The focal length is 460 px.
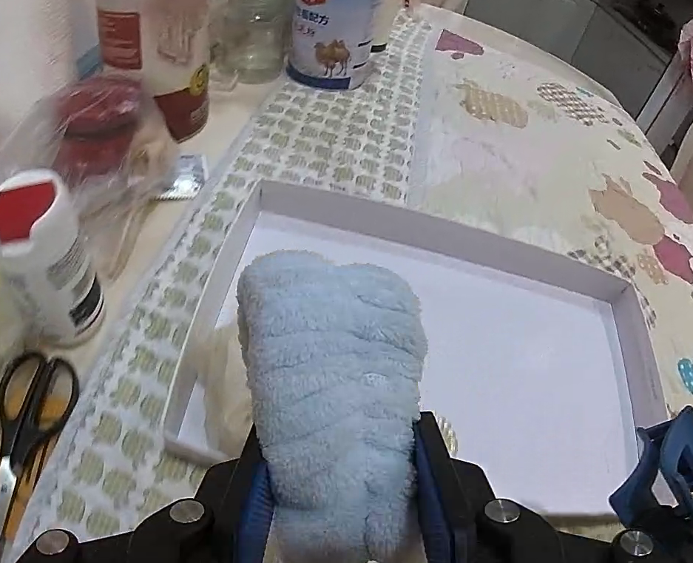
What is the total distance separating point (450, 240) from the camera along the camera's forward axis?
0.359m

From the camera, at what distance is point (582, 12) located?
252.6 cm

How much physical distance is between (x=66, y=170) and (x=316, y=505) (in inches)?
12.13

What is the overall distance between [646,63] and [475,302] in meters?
2.558

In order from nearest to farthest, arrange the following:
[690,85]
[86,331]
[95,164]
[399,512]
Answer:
[399,512] → [86,331] → [95,164] → [690,85]

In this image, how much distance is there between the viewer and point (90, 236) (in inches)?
11.88

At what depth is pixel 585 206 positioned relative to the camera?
1.546 ft

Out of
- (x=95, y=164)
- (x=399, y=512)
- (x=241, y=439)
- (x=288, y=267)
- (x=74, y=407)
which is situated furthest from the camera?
(x=95, y=164)

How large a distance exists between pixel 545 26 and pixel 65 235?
3449mm

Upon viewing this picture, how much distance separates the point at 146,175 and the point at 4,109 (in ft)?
0.471

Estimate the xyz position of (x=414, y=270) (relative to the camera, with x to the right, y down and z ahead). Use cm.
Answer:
(5.3, -0.9, 35.1)

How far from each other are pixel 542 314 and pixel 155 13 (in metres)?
0.399

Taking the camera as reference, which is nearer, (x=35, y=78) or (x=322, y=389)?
(x=322, y=389)

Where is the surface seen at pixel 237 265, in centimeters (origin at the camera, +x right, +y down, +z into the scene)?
(-7.9, -1.2, 32.2)

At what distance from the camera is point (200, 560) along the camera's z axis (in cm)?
6.6

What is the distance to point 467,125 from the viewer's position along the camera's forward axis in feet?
1.704

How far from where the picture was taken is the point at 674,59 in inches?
60.73

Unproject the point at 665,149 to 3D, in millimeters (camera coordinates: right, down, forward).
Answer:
(1507, -655, 1716)

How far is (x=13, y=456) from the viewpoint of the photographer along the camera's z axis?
7.93 inches

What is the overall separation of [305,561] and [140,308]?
23.8 cm

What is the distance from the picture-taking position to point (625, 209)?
1.612ft

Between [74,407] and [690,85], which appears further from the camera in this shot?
[690,85]

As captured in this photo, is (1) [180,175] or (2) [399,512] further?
(1) [180,175]
